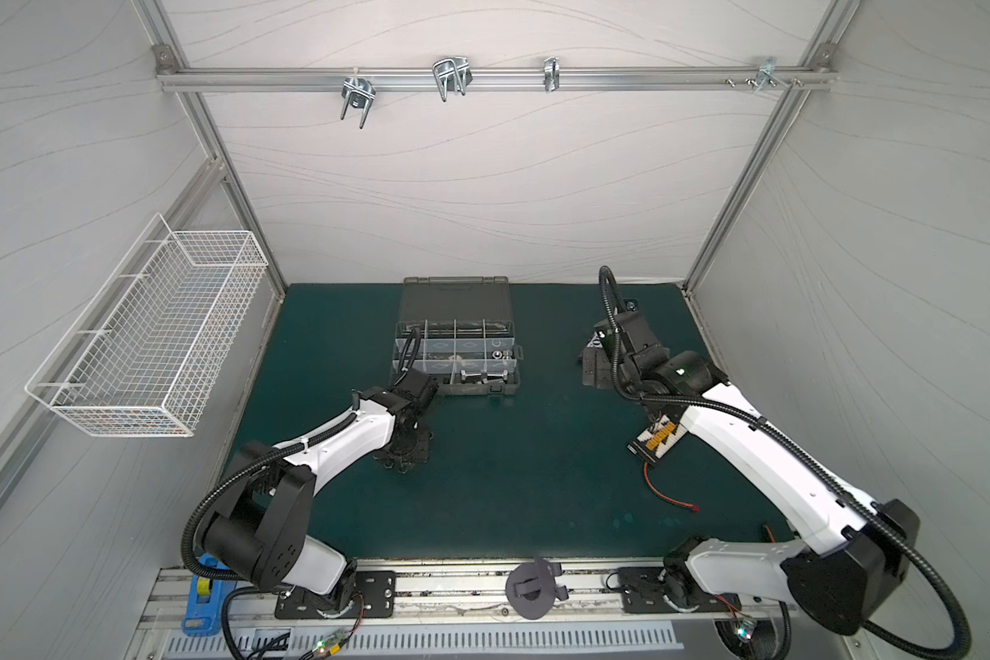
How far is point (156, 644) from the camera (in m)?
0.707
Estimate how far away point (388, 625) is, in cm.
73.2
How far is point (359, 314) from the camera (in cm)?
115.9
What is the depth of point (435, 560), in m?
0.798
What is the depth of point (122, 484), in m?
0.699
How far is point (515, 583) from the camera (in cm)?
76.0
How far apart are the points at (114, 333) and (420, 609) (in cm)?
65.8
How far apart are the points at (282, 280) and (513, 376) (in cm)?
72.4
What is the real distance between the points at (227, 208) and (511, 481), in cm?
89.9
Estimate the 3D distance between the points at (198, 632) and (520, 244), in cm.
104.4
